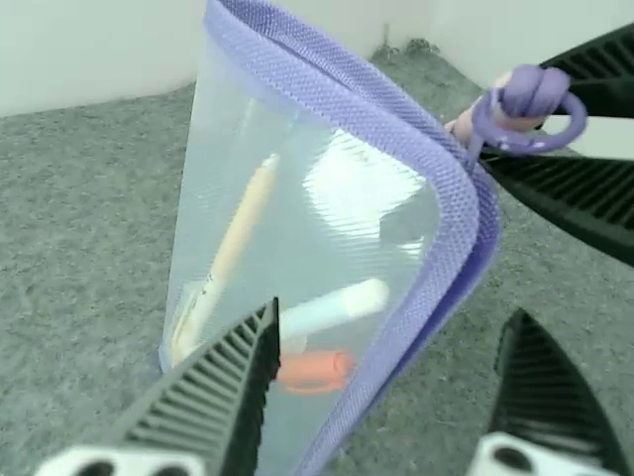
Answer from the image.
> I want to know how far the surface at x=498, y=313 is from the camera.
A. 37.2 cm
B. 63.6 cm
A
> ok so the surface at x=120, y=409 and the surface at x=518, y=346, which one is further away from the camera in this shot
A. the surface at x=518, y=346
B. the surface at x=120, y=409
B
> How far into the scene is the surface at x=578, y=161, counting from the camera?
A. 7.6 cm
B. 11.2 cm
B
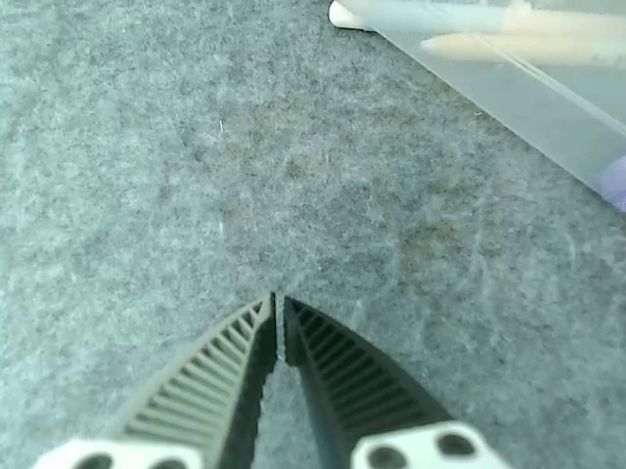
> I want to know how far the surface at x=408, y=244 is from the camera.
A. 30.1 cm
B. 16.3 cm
B
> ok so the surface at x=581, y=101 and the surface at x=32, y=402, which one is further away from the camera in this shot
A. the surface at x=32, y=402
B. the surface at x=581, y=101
B
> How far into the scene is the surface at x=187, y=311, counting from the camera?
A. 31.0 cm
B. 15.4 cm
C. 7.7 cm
B
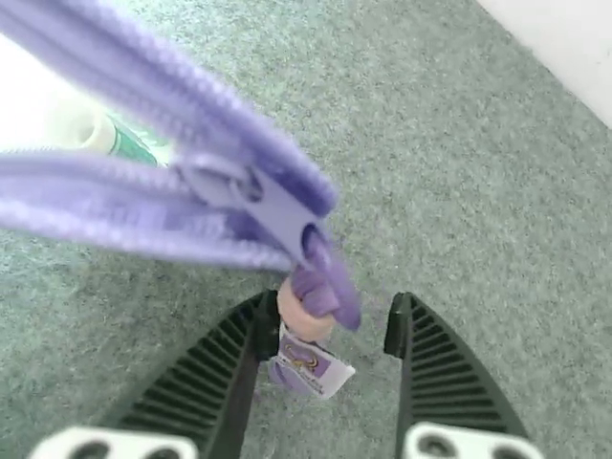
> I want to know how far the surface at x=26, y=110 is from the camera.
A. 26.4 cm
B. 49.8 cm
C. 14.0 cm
A
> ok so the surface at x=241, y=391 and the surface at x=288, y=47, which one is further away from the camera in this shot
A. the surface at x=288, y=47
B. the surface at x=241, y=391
A
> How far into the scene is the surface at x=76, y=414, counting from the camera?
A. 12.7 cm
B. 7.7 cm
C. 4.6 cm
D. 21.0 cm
D
